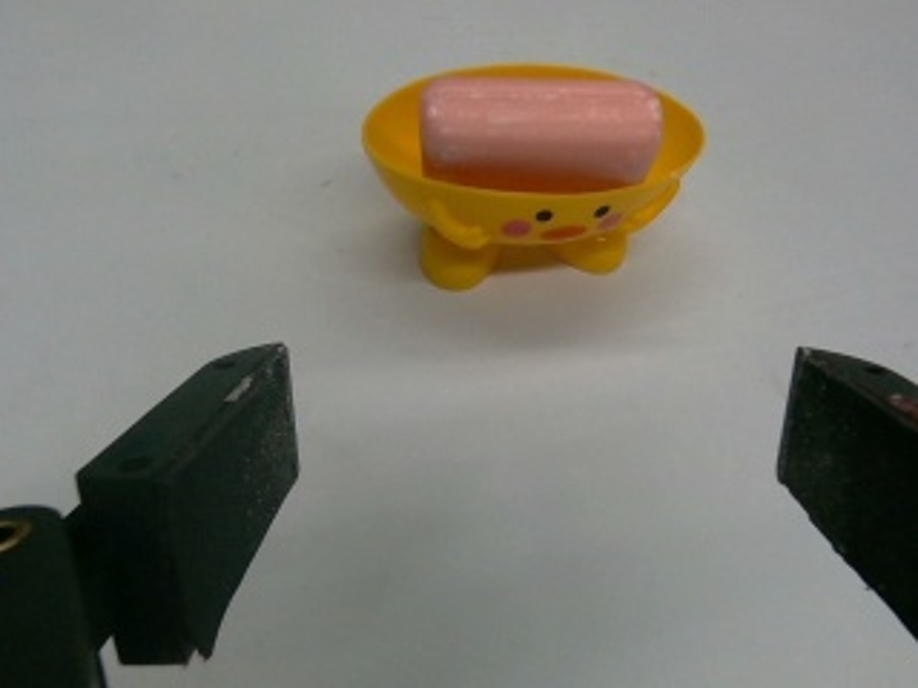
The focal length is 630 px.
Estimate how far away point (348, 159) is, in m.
0.284
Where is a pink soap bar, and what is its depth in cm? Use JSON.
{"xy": [517, 133], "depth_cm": 19.1}
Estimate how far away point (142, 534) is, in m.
0.063
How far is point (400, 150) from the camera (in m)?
0.229
